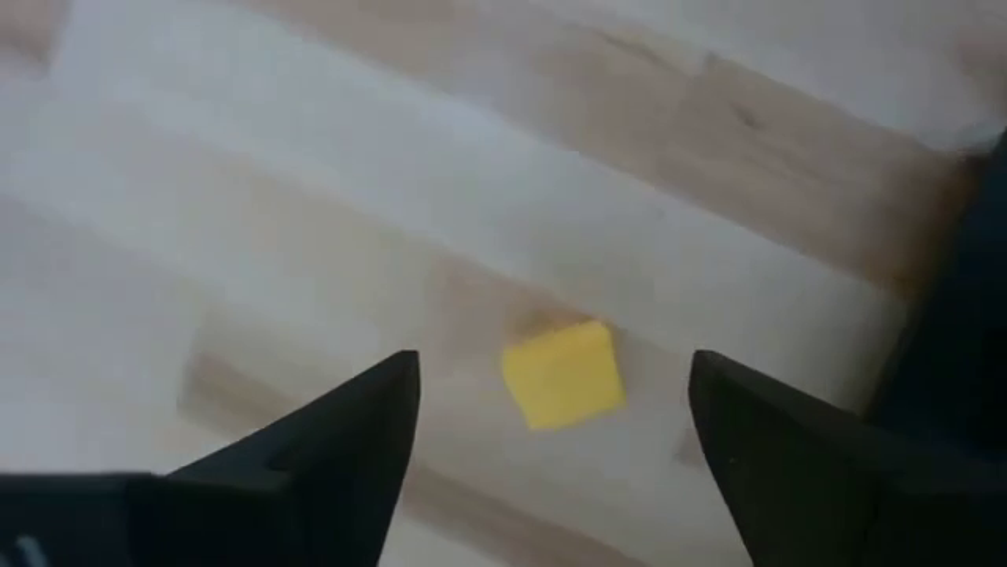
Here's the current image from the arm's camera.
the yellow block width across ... 3 centimeters
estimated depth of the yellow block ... 16 centimeters
